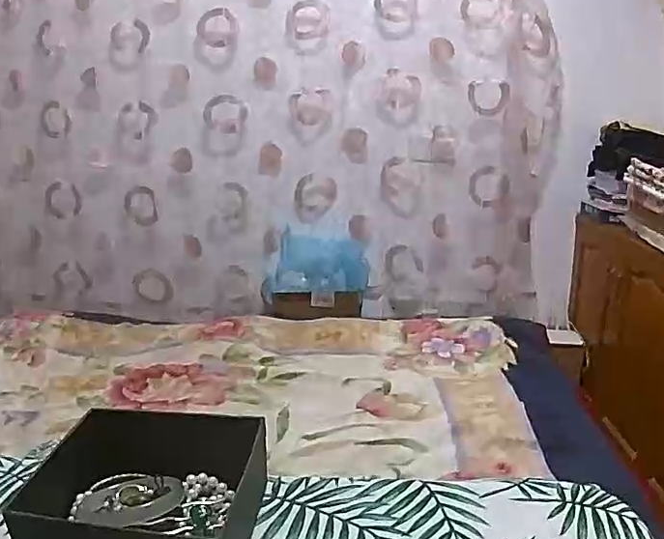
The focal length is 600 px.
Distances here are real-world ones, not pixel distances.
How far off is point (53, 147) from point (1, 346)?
1.027m

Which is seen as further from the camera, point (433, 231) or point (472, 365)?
point (433, 231)

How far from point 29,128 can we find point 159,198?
0.590 metres

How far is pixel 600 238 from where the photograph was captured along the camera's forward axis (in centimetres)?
197.6

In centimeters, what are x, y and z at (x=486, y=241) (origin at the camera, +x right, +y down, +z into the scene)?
(56.9, -11.9, 214.8)

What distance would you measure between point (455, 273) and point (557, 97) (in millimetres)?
783

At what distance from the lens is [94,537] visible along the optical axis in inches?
10.41

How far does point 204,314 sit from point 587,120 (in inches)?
65.11

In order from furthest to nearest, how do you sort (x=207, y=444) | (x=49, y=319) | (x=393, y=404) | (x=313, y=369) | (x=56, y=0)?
1. (x=56, y=0)
2. (x=49, y=319)
3. (x=313, y=369)
4. (x=393, y=404)
5. (x=207, y=444)

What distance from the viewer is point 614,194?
6.393ft

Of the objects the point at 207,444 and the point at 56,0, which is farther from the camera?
the point at 56,0

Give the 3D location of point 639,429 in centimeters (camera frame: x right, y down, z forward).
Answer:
(96.6, 42.8, 161.6)

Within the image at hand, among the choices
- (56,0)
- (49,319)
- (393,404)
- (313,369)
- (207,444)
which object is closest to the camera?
(207,444)

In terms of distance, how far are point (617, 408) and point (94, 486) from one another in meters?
1.834

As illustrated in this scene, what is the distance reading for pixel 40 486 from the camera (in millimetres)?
307

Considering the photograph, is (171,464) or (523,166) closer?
(171,464)

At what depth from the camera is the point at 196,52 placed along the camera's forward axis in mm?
2014

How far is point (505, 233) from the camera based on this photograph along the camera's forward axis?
2146mm

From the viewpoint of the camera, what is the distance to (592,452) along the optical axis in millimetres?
967

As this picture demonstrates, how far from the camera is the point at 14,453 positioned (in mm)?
883

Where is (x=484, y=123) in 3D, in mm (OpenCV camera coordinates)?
(558, -537, 2066)

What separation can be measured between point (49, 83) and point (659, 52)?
7.639 feet

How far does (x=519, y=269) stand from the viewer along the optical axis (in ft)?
7.135
